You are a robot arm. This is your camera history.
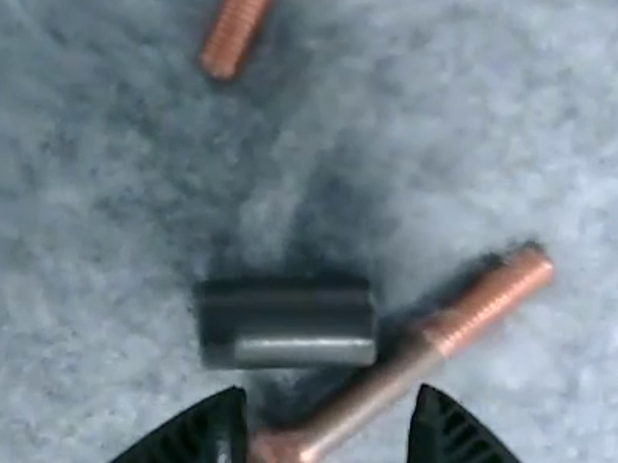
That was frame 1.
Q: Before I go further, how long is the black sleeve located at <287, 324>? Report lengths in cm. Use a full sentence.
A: The length of the black sleeve located at <287, 324> is about 3 centimetres.
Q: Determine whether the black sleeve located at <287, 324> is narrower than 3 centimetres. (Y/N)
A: Y.
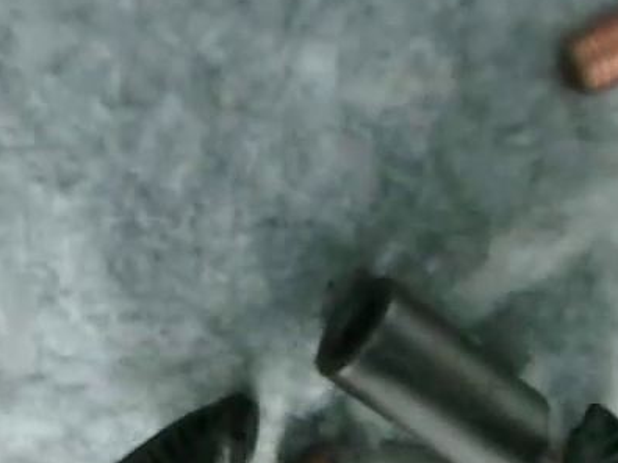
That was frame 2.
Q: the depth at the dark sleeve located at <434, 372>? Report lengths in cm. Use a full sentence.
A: The distance from the camera to the dark sleeve located at <434, 372> is 10 centimetres.
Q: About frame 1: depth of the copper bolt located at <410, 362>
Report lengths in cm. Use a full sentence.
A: From where the picture was taken, the copper bolt located at <410, 362> is about 14 centimetres away.
